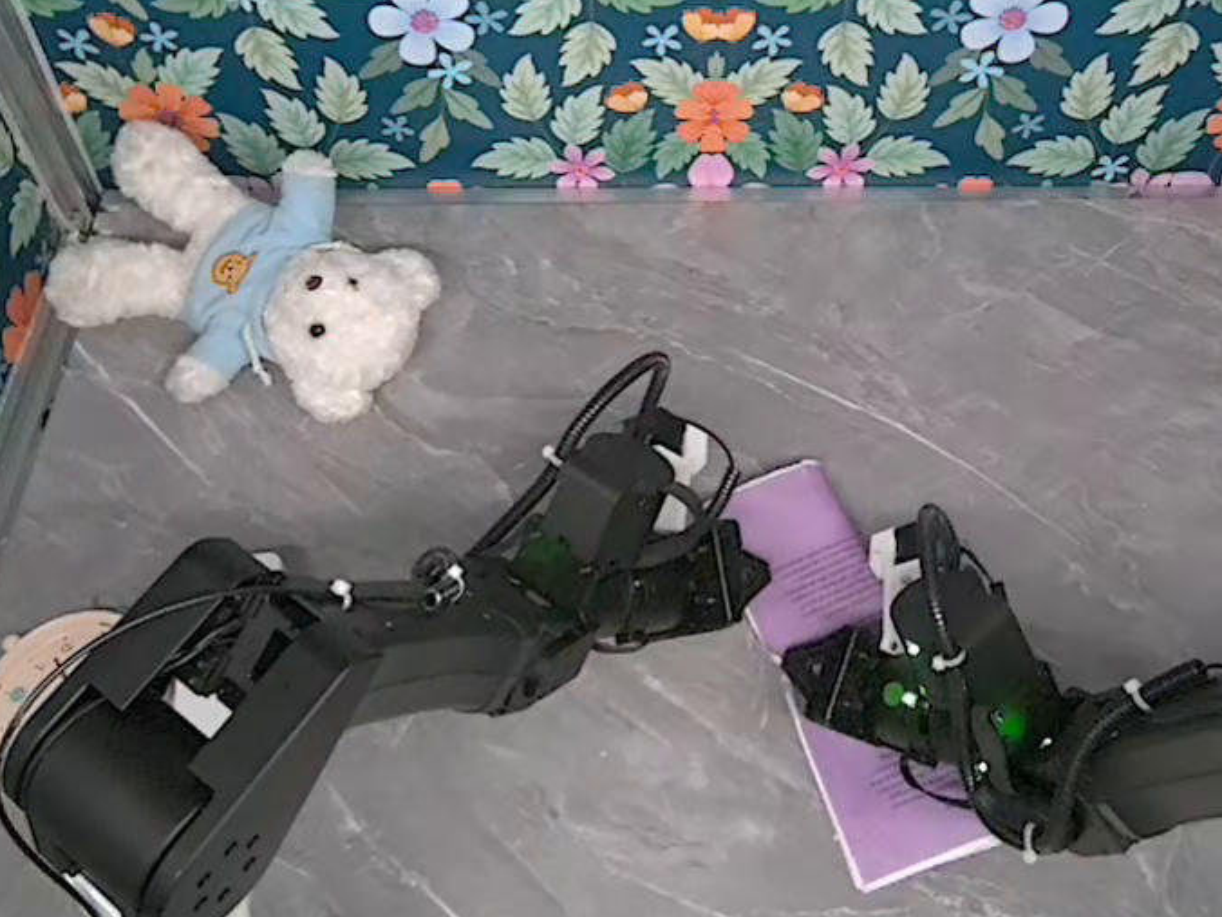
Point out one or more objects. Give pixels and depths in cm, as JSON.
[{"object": "white teddy bear blue shirt", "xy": [259, 277], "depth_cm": 105.5}]
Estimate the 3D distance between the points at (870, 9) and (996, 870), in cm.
66.8
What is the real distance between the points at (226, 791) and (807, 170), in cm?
88.1
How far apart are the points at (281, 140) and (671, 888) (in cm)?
73.3
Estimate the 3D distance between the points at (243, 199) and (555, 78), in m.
0.287
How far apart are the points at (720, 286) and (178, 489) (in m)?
0.479
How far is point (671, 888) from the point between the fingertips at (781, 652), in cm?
17.7
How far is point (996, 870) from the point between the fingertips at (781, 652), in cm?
19.6
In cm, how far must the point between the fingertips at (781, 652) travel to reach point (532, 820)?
20.6
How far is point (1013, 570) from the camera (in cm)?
97.9
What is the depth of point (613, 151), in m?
1.222
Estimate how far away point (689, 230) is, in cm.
121.4
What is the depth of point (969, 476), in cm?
103.6
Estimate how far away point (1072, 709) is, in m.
0.737
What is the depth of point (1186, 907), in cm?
83.5
